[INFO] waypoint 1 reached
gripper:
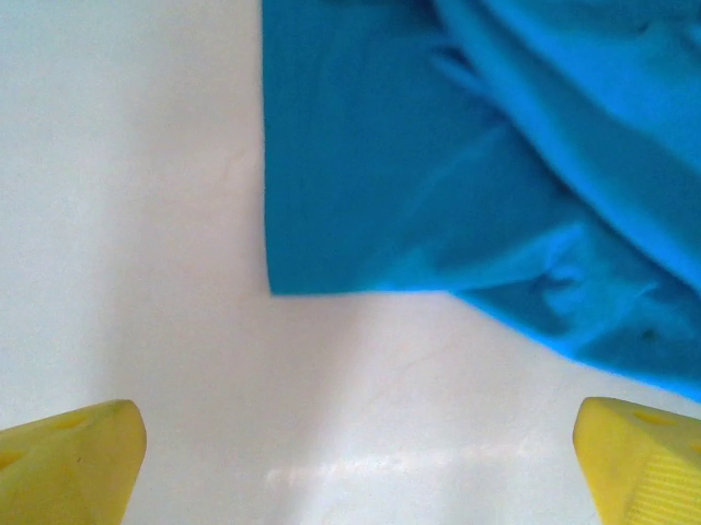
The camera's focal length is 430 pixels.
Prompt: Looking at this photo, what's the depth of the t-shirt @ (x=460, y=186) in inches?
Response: Maybe 9.7 in.

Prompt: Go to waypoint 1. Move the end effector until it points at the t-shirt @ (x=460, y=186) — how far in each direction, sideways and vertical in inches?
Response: Adjust 2.3 in right and 0.2 in up.

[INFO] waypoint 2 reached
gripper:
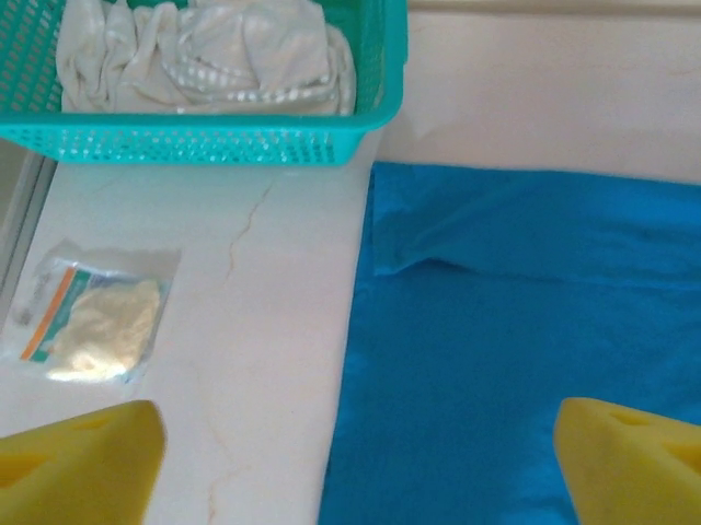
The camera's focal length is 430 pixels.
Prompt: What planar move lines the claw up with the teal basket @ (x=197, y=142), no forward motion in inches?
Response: Move 4.9 in left and 0.4 in up.

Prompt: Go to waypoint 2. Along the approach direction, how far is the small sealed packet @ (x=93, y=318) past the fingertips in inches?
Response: Around 8.7 in forward.

